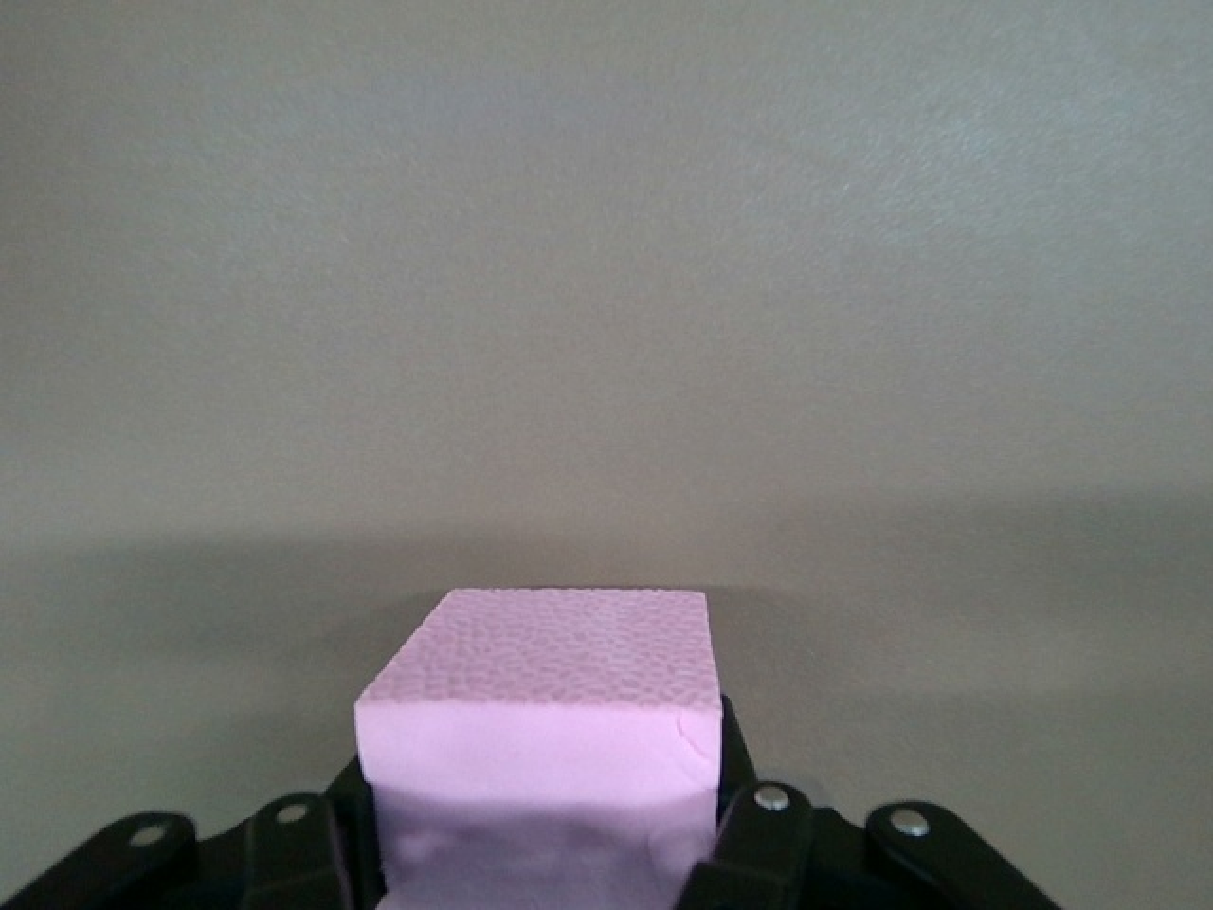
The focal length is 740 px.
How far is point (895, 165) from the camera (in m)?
0.169
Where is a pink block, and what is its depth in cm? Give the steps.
Position in the image: (541, 725)
Edge pixels: (359, 749), (719, 749)
Apparent size = 719 - 359 = 360 px
True size: about 5.9 cm
Distance from the camera = focal length * true size / apparent size = 740 * 5.9 / 360 = 12.1 cm
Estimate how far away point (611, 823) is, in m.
0.119
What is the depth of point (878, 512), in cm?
18.0
